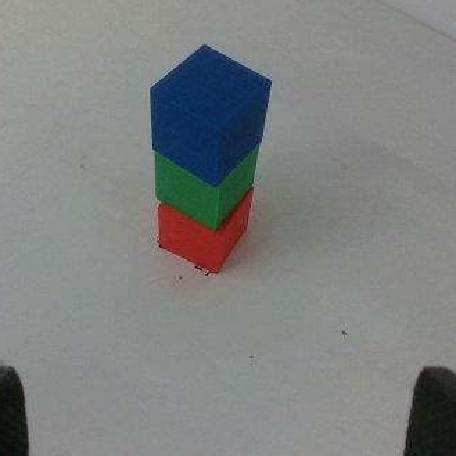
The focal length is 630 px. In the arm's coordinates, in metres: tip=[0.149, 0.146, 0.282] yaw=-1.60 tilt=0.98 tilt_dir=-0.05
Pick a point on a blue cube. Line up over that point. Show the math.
Blue cube: at (208, 97)
Going straight down, the gripper lands: below the picture
Gap right in the picture ≈ 0.009 m
Gap up in the picture ≈ 0.224 m
Picture right, in the arm's axes = (cos(yaw), sin(yaw)) = (cos(-1.60), sin(-1.60)) = (-0.029, -1.000)
Picture up, in the arm's axes = (-sin(yaw), cos(yaw)) = (1.000, -0.029)
Move = gap right × picture right + gap up × picture up = 0.009 × (-0.029, -1.000) + 0.224 × (1.000, -0.029) = (0.224, -0.015) m
Target = tip + move = (0.149, 0.146) + (0.224, -0.015) = (0.373, 0.131) m
Length of the move = √(0.224² + (-0.015)²) = 0.225 m
Lined up before moving (within 0.02 m)? 0.225 ≥ 0.02, so no
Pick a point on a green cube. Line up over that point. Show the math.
Green cube: at (205, 201)
Going straight down, the gripper lands: below the picture
Gap right in the picture ≈ 0.013 m
Gap up in the picture ≈ 0.214 m
Picture right, in the arm's axes = (cos(yaw), sin(yaw)) = (cos(-1.60), sin(-1.60)) = (-0.029, -1.000)
Picture up, in the arm's axes = (-sin(yaw), cos(yaw)) = (1.000, -0.029)
Move = gap right × picture right + gap up × picture up = 0.013 × (-0.029, -1.000) + 0.214 × (1.000, -0.029) = (0.214, -0.019) m
Target = tip + move = (0.149, 0.146) + (0.214, -0.019) = (0.363, 0.127) m
Length of the move = √(0.214² + (-0.019)²) = 0.215 m
Lined up before moving (within 0.02 m)? 0.215 ≥ 0.02, so no
